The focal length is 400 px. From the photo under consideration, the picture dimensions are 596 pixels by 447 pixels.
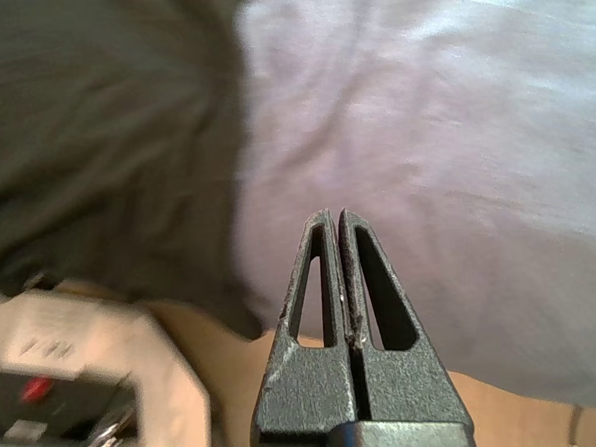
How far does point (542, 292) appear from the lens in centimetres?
28.3

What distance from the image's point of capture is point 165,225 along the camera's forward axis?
29.9 cm

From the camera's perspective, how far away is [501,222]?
283 millimetres

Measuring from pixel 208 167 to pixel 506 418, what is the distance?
31.82 inches

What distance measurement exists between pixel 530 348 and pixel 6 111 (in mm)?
409

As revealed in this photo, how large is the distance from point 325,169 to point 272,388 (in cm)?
22.7

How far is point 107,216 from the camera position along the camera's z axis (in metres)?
0.297

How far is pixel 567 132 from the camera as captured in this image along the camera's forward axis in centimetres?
29.2

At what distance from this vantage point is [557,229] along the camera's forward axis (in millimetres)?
281

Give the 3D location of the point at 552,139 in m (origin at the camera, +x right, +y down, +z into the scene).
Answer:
(0.188, -0.062, 0.290)

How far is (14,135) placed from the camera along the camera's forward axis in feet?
0.883

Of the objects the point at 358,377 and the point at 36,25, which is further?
the point at 36,25

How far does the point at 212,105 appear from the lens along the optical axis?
287 millimetres

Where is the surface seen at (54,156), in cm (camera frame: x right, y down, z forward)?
(-16.6, -4.6, 27.4)

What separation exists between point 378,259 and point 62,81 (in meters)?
0.264

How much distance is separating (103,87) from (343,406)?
27.6cm

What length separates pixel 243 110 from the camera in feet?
0.951

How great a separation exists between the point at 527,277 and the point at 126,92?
1.020ft

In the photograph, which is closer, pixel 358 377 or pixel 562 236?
pixel 358 377

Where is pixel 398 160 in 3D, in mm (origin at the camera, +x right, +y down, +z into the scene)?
(72, -45, 286)
